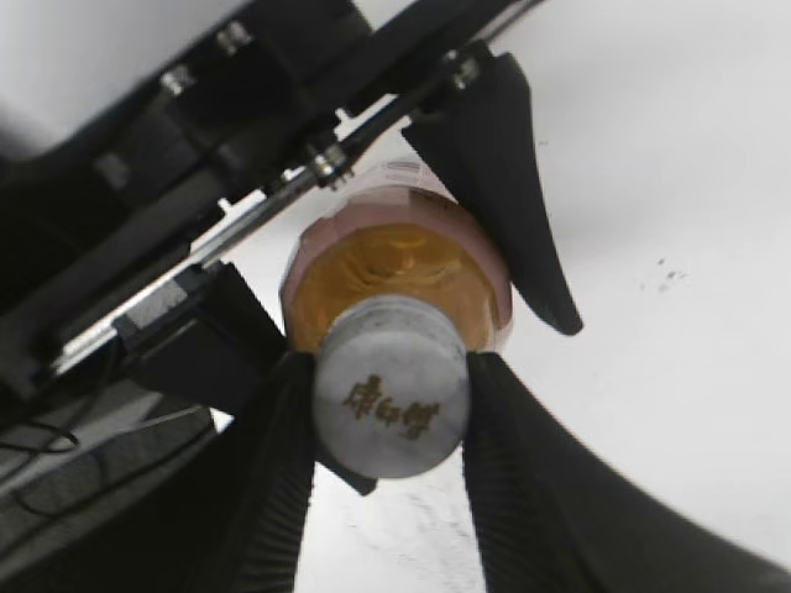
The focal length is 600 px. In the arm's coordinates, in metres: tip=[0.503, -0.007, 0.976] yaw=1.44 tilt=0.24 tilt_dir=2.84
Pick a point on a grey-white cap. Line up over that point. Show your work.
Grey-white cap: at (391, 389)
Spot straight below the gripper: (392, 401)
Offset right in the image ≈ -0.001 m
Offset up in the image ≈ 0.007 m
Image right, in the arm's axes = (cos(yaw), sin(yaw)) = (cos(1.44), sin(1.44)) = (0.130, 0.991)
Image up, in the arm's axes = (-sin(yaw), cos(yaw)) = (-0.991, 0.130)
Move = offset right × image right + offset up × image up = -0.001 × (0.130, 0.991) + 0.007 × (-0.991, 0.130) = (-0.007, 0.000) m
Goal = tip + move = (0.503, -0.007) + (-0.007, 0.000) = (0.496, -0.007) m
Length of the move = √((-0.007)² + 0.000²) = 0.007 m
Lined up before the move (within 0.02 m)? 0.007 < 0.02, so yes
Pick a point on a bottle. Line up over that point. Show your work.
Bottle: at (397, 284)
Spot straight below the gripper: (392, 401)
Offset right in the image ≈ 0.003 m
Offset up in the image ≈ 0.018 m
Image right, in the arm's axes = (cos(yaw), sin(yaw)) = (cos(1.44), sin(1.44)) = (0.130, 0.991)
Image up, in the arm's axes = (-sin(yaw), cos(yaw)) = (-0.991, 0.130)
Move = offset right × image right + offset up × image up = 0.003 × (0.130, 0.991) + 0.018 × (-0.991, 0.130) = (-0.017, 0.005) m
Goal = tip + move = (0.503, -0.007) + (-0.017, 0.005) = (0.486, -0.002) m
Length of the move = √((-0.017)² + 0.005²) = 0.018 m
Lined up before the move (within 0.02 m)? 0.018 < 0.02, so yes
